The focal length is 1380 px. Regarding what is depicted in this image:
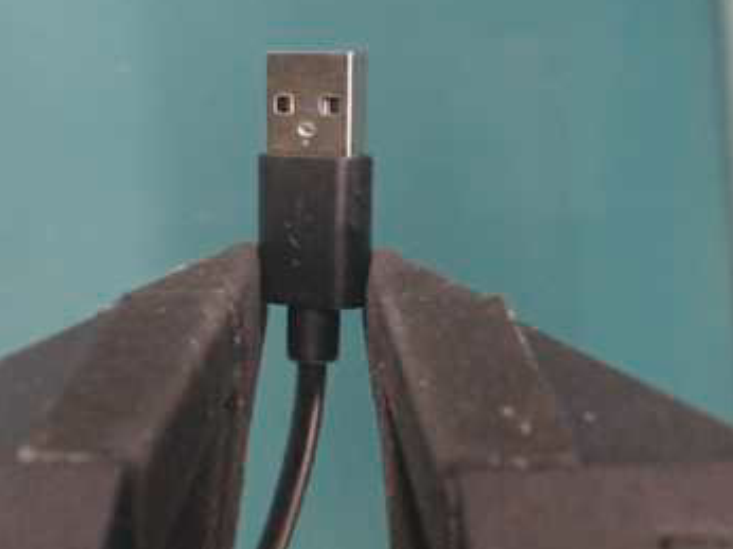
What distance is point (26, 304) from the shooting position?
318 millimetres

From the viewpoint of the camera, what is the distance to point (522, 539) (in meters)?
0.078

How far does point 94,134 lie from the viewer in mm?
327

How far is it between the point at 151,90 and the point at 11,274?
57 millimetres

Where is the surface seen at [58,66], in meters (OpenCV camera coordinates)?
(-0.072, -0.048, 0.319)

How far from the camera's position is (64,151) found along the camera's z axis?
32.2 cm

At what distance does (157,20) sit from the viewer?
0.336m

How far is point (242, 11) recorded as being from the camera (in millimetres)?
350

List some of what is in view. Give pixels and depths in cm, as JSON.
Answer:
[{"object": "USB", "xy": [314, 170], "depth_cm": 16.0}]

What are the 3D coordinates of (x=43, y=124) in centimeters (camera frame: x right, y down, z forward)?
(-7.5, -3.5, 31.8)

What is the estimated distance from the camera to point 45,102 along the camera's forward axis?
0.318 metres

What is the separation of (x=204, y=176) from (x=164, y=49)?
0.109 feet

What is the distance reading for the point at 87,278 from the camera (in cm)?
32.8
